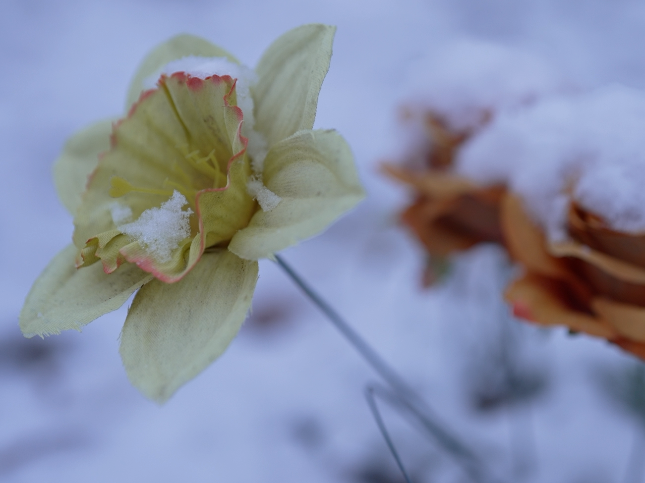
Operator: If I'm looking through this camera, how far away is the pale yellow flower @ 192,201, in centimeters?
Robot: 16.3cm.
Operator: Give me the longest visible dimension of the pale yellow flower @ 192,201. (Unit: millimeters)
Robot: Probably 93mm.
